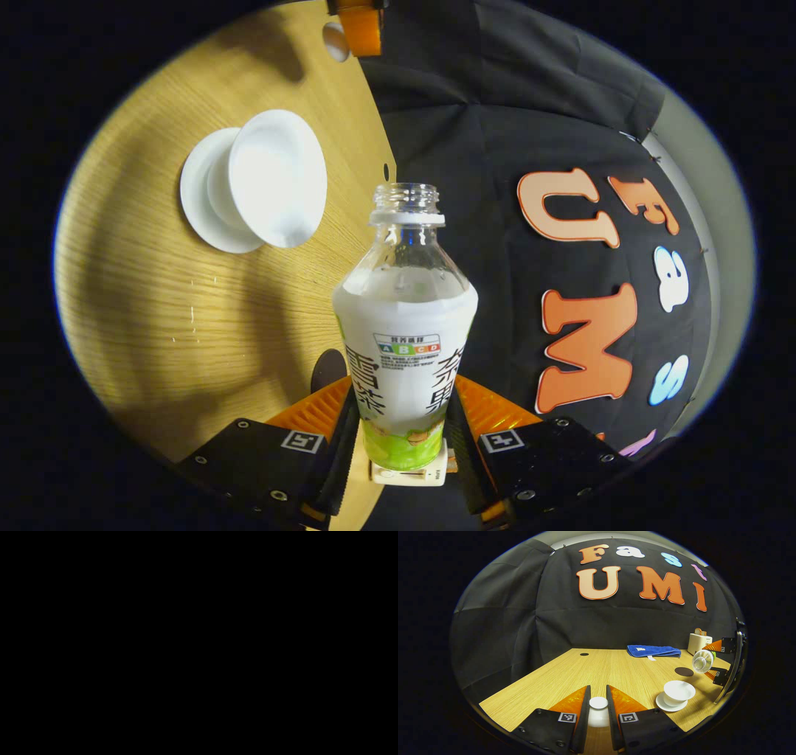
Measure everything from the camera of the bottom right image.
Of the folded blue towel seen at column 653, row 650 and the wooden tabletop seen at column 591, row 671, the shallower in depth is the wooden tabletop.
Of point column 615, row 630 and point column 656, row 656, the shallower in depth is point column 656, row 656.
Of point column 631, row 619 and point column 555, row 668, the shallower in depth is point column 555, row 668.
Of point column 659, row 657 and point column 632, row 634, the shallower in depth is point column 659, row 657.
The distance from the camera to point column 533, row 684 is 10.0 inches.
